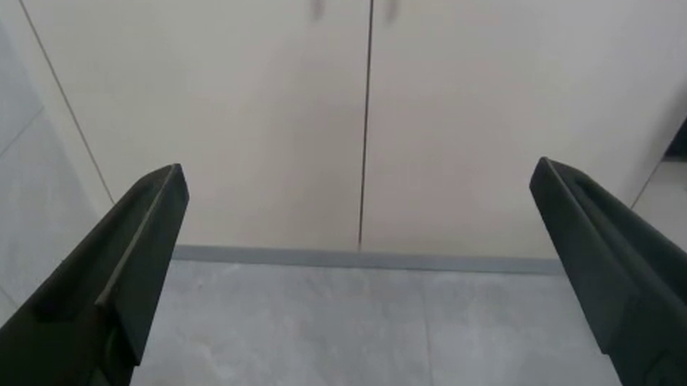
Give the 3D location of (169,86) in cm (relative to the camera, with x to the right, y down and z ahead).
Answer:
(-22.6, -13.9, 59.8)

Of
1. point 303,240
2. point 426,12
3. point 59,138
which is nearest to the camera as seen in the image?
point 426,12

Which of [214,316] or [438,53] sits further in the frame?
[214,316]

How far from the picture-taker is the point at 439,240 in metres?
0.829

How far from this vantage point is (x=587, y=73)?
584 mm

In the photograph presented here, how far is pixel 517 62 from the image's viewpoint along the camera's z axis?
22.59 inches

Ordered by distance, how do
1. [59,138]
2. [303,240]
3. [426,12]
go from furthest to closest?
[303,240] > [59,138] > [426,12]

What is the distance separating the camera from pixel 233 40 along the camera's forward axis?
554 mm

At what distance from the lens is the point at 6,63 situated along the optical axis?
0.536m

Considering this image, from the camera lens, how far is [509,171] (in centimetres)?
70.4

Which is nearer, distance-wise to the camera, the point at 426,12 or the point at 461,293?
the point at 426,12

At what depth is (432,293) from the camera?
924 millimetres

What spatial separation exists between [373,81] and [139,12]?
0.290m

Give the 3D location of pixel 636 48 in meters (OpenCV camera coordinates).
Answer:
(0.350, -0.173, 0.560)

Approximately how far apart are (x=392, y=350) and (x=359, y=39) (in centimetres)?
55.8

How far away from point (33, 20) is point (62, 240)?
1.007 feet

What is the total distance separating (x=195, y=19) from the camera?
1.755 feet

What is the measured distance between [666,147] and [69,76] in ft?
2.683

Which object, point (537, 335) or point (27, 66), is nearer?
point (27, 66)

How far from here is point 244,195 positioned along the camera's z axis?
29.30 inches

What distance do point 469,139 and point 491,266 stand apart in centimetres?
38.3

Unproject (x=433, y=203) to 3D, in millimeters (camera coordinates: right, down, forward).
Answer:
(147, 16, 757)

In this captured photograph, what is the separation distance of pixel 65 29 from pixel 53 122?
6.00 inches
